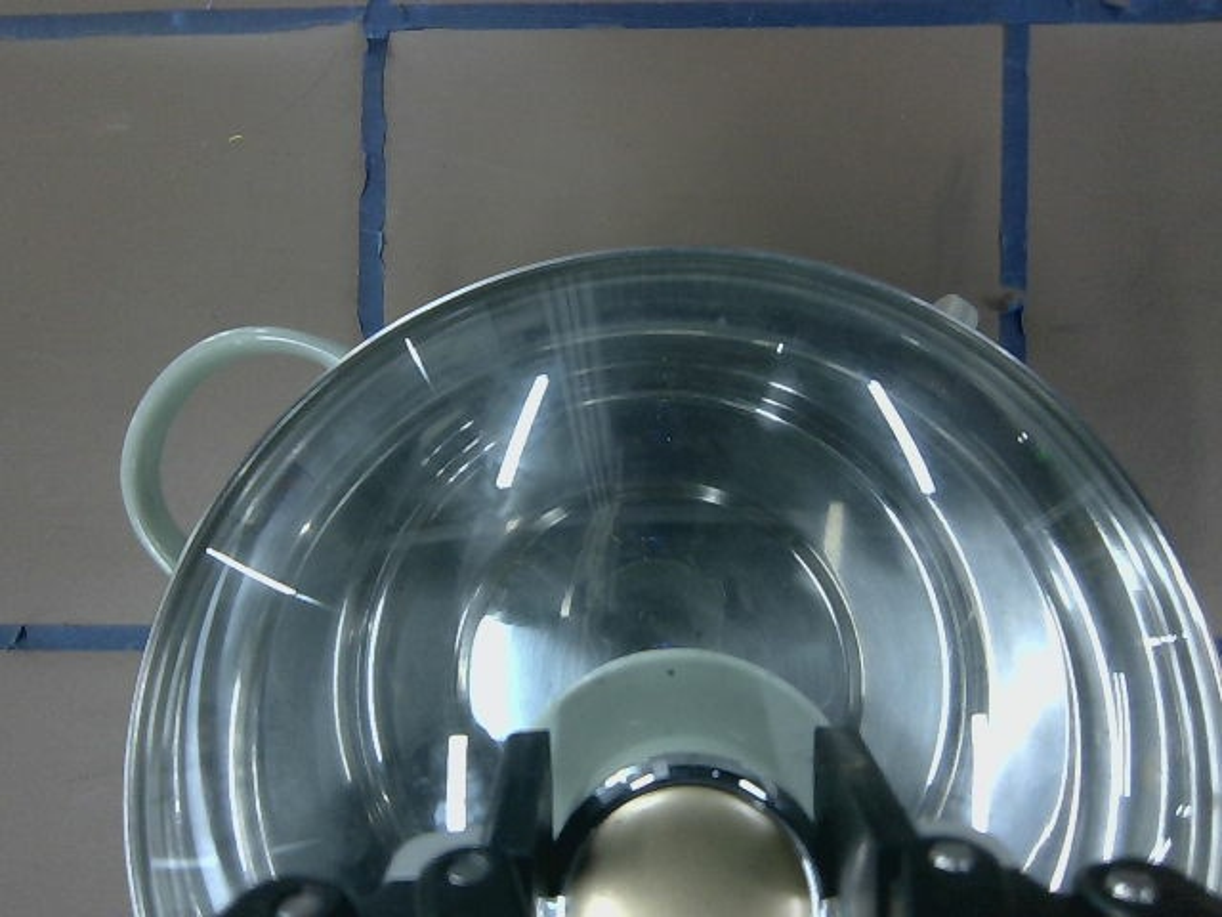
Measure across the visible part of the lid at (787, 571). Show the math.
Real span ≈ 22.0 cm
Edge pixels: (170, 589), (1174, 560)
Span in the image = √((1174 - 170)² + (589 - 560)²) = 1004 px
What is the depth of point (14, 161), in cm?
34.0
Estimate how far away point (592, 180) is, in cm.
33.2
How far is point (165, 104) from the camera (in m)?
0.338
